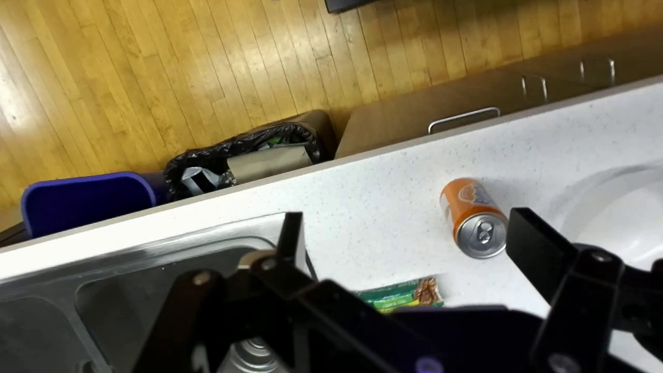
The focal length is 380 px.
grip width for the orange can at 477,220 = 0.056 meters.
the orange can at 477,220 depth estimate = 0.377 meters.
